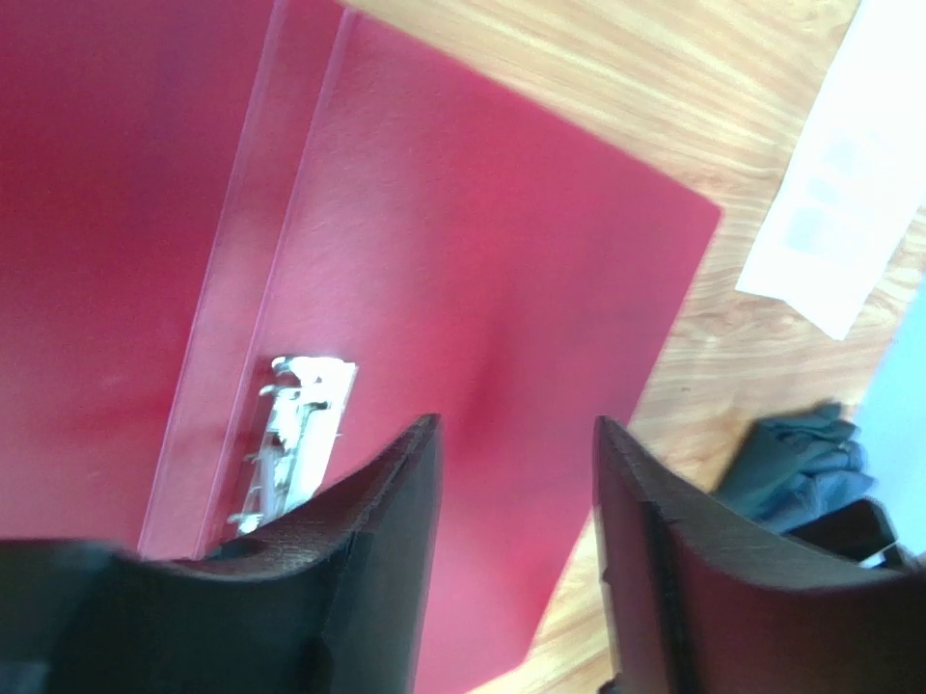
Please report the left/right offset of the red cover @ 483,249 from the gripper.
left: 1.4 centimeters
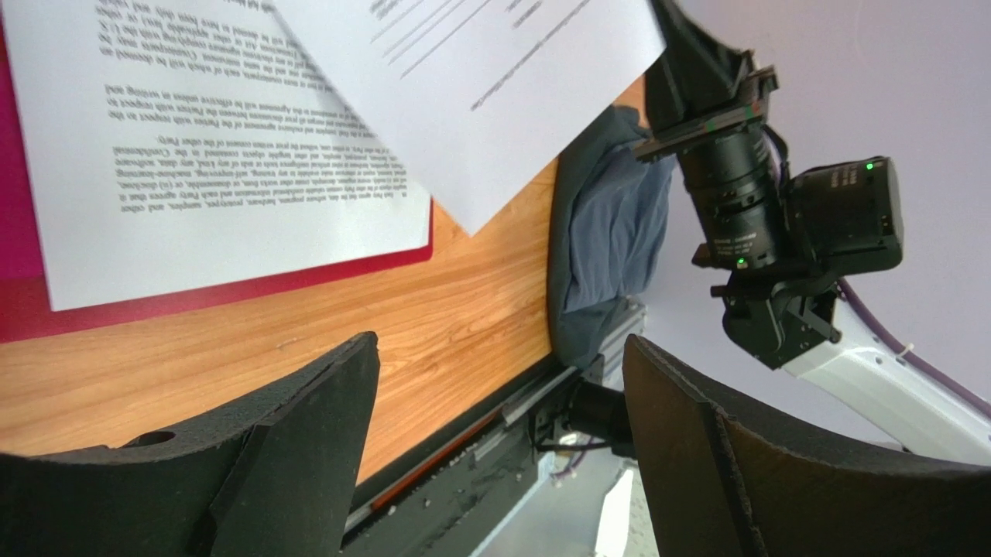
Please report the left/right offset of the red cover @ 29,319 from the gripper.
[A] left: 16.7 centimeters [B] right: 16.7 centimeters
A
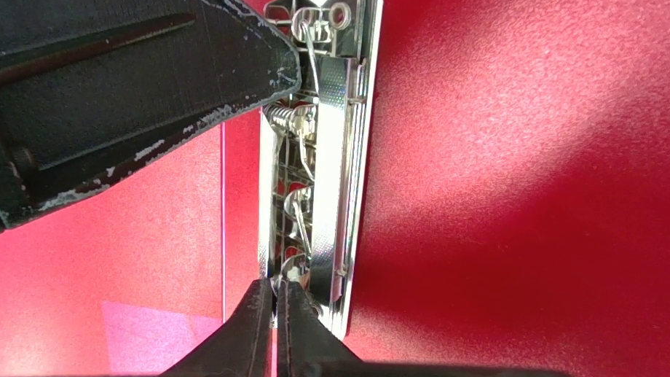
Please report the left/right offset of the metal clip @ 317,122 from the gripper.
right: 1.2 centimeters
